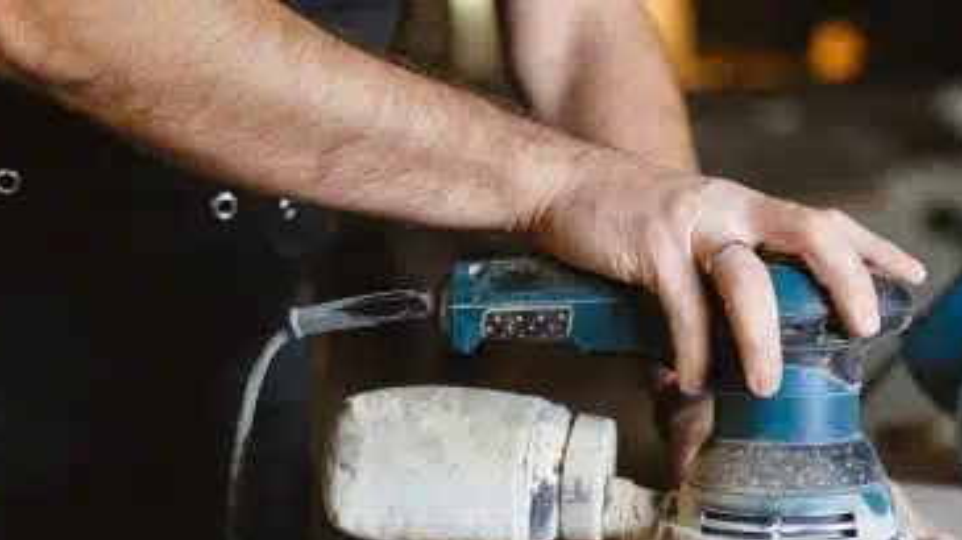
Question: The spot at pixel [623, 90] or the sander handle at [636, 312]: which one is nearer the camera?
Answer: sander handle at [636, 312]

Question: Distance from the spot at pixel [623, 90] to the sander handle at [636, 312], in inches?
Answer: 19.6

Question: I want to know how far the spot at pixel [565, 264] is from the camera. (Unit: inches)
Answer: 67.7

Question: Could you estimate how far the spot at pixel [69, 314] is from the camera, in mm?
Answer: 2013

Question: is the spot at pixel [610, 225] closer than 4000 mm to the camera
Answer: yep

